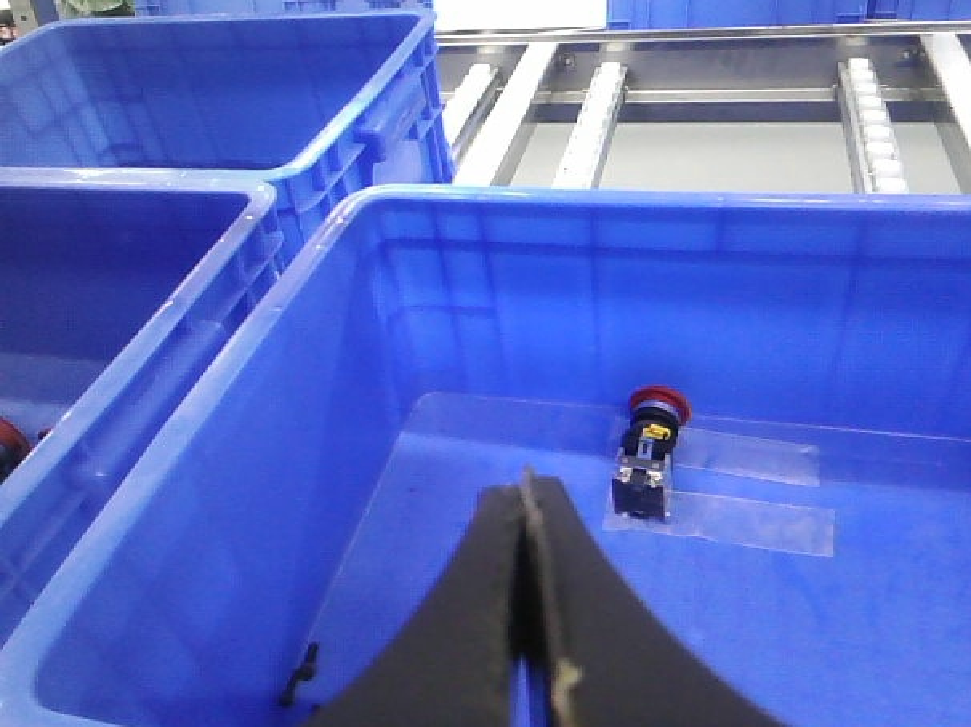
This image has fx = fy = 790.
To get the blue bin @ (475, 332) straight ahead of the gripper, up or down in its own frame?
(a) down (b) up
a
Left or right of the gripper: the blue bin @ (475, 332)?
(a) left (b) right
a
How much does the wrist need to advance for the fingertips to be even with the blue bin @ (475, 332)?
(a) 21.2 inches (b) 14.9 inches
b
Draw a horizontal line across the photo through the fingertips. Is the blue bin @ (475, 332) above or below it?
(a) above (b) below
a
